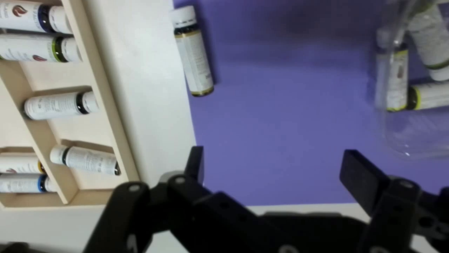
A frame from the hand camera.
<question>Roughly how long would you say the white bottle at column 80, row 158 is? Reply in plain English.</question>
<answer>I'd say 7.8 cm.</answer>
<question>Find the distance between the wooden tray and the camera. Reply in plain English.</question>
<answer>29.7 cm or so.</answer>
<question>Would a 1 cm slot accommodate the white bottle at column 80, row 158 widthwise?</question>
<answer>no</answer>
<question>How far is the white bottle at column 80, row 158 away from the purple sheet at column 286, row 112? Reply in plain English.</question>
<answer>Roughly 23.7 cm in a straight line.</answer>
